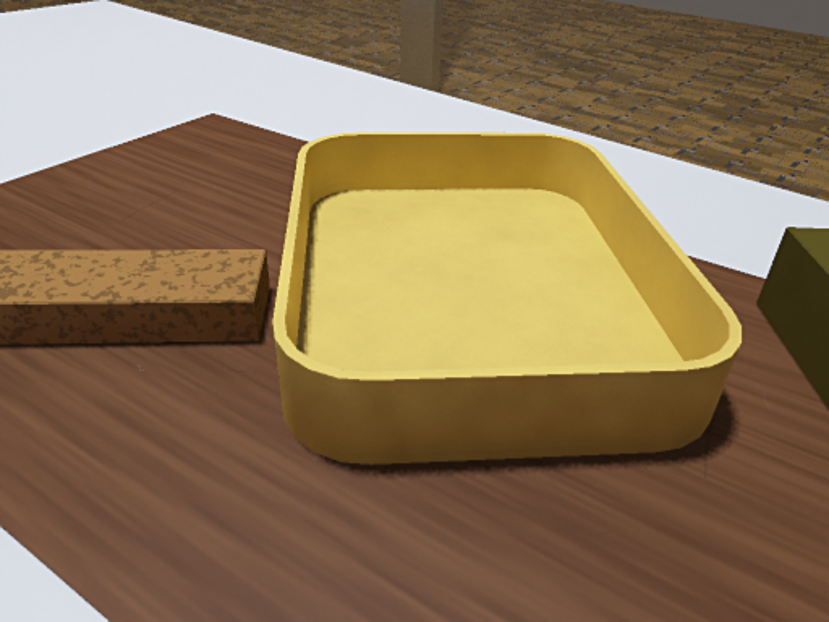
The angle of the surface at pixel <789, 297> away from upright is 0°.
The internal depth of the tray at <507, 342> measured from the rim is 0.035 metres.
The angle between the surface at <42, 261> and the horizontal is 0°.
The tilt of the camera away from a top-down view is 55°.
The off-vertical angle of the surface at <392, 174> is 0°.
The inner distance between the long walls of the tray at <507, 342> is 0.161 metres.
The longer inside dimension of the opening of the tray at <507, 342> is 0.213 metres.
